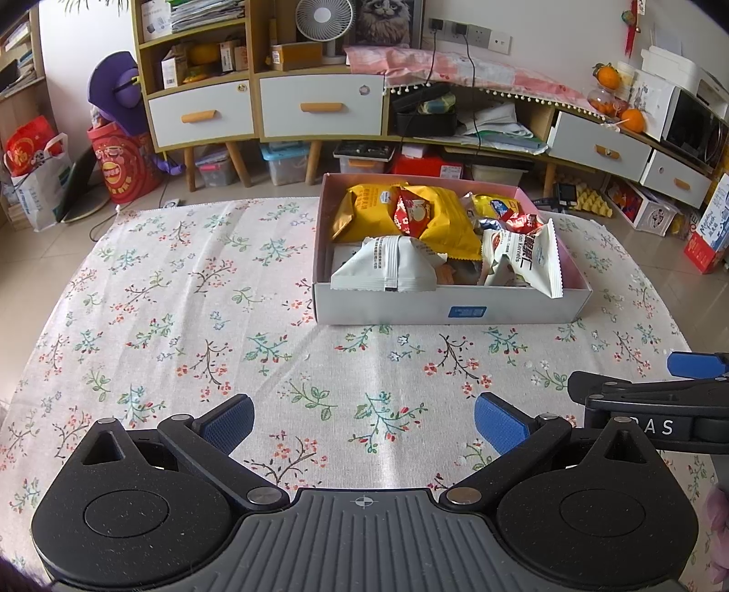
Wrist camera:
The yellow bag near column 437, row 213 is how far from the camera? Round it. Tell me briefly.
Close to 31cm.
At what distance from the camera does the floral tablecloth near column 182, row 296 appear? Round it. Tell me briefly.
Approximately 31cm.
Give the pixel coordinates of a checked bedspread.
I'd need a view that shows the checked bedspread, and this one doesn't.
is there a white pack here
True or false?
true
Tell me how far into the scene pixel column 317, row 446 sits, measured from the camera. Round it. Tell me briefly.
Its depth is about 22cm.
